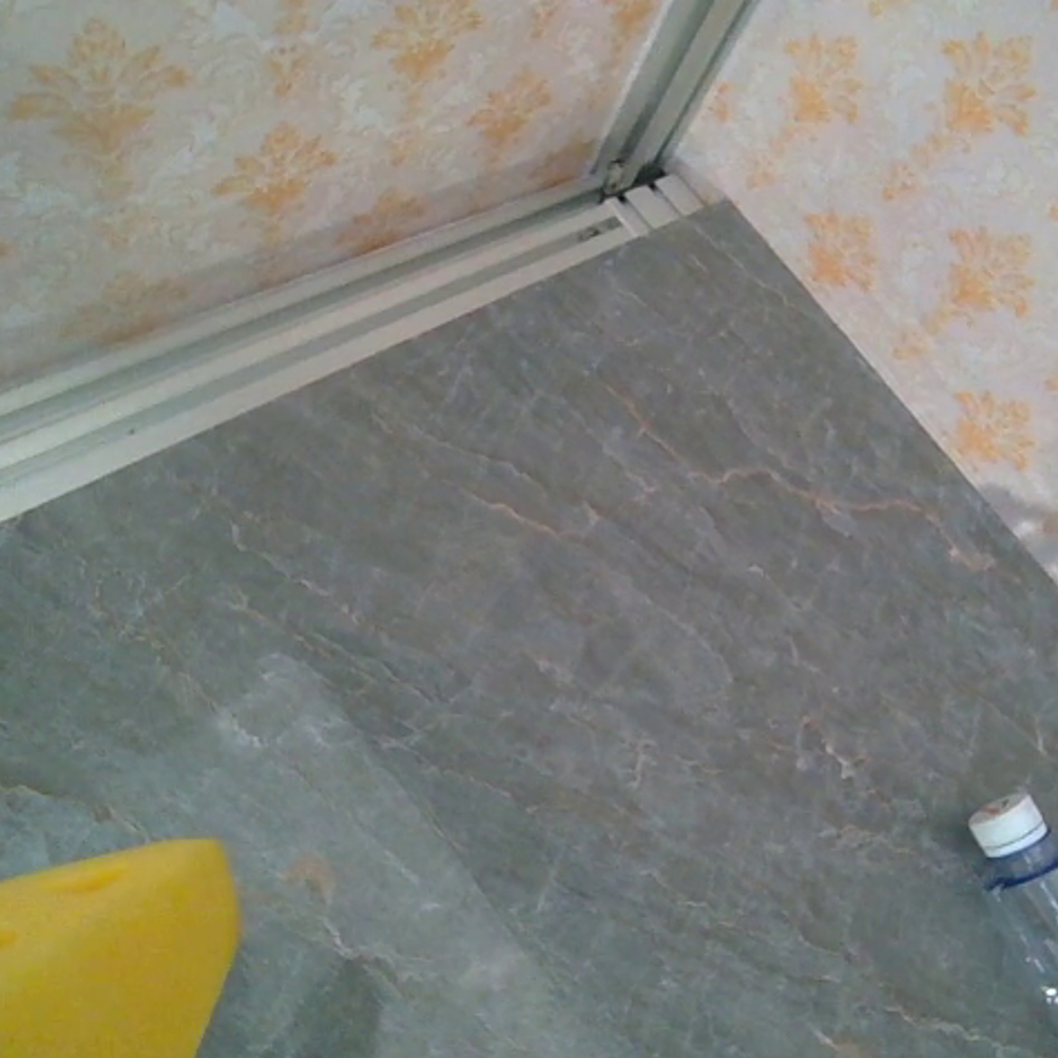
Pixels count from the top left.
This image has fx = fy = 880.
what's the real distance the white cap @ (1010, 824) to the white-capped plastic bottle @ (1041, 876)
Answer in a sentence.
The vector from the white cap @ (1010, 824) to the white-capped plastic bottle @ (1041, 876) has a length of 25 mm.
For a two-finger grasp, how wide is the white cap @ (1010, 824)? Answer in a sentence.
A grasp on the white cap @ (1010, 824) requires a jaw opening of about 31 mm.
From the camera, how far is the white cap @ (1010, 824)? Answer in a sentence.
In camera coordinates, the white cap @ (1010, 824) has a depth of 406 mm.
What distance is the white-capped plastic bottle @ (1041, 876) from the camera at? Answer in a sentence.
Seen from the camera, the white-capped plastic bottle @ (1041, 876) lies at a depth of 394 mm.
